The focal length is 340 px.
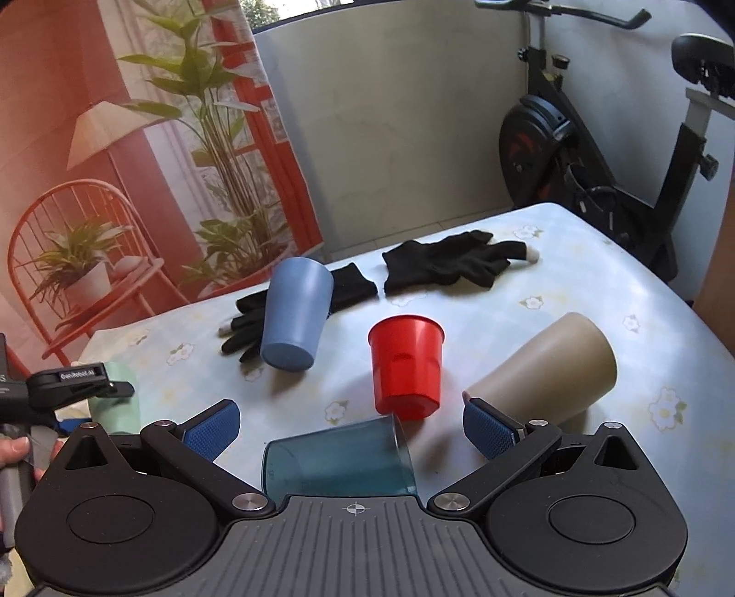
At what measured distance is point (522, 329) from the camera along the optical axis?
30.0 centimetres

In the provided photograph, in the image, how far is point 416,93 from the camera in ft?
3.500

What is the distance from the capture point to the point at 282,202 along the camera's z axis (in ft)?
3.248

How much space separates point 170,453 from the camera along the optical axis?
0.071 metres

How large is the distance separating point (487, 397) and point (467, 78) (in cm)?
134.0

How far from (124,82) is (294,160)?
1.880ft

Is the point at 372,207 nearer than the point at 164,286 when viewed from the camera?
No

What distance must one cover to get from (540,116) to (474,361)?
37.84 inches

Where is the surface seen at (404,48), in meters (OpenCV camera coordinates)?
(0.192, -0.988, 0.946)

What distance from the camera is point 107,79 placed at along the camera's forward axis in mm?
511

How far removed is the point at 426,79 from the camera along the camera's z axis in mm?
1030

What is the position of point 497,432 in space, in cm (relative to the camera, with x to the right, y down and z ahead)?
(4.7, 3.6, 9.9)

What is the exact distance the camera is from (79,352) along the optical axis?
73.7 cm

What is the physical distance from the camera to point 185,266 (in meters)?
0.884

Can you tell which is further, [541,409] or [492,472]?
[541,409]

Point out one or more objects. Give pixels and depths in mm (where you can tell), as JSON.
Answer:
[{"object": "green cup", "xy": [115, 404], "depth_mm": 306}, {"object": "clear teal cup", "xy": [337, 462]}, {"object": "tan cup", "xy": [551, 372], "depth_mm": 191}, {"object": "floral table", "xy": [597, 294], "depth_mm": 301}, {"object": "exercise bike", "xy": [597, 152], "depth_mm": 652}, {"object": "red cup", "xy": [406, 367], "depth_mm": 244}]

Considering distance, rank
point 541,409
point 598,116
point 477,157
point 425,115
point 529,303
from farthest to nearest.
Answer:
point 477,157
point 425,115
point 598,116
point 529,303
point 541,409

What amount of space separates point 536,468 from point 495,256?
0.337 metres
